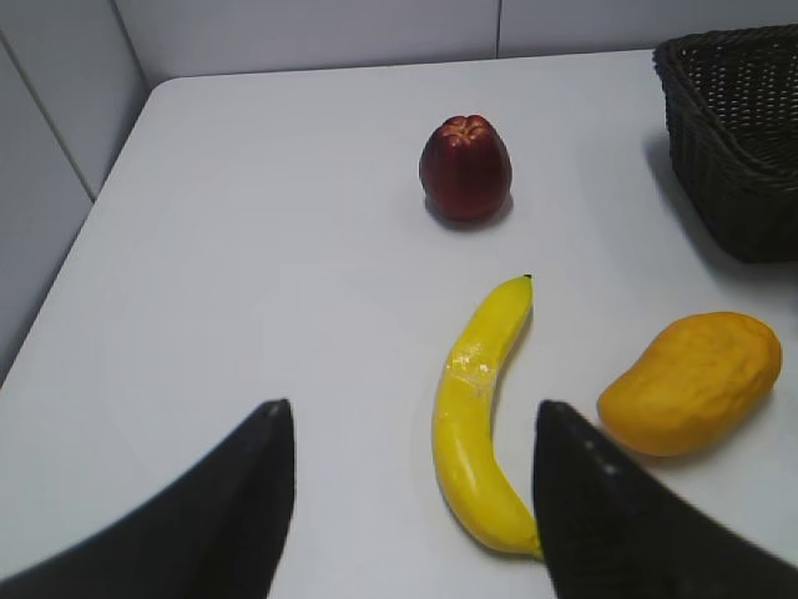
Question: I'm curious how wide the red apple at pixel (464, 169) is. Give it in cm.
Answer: The red apple at pixel (464, 169) has a width of 7.1 cm.

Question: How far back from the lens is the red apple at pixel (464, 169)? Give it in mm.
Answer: The camera is separated from the red apple at pixel (464, 169) by 454 mm.

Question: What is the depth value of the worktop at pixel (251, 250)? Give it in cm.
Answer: The range from the camera to the worktop at pixel (251, 250) is 48.1 cm.

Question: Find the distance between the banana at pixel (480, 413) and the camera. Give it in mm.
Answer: The distance from the camera to the banana at pixel (480, 413) is 349 mm.

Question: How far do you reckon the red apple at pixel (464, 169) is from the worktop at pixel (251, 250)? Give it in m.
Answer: The real-world distance between the red apple at pixel (464, 169) and the worktop at pixel (251, 250) is approximately 0.177 m.

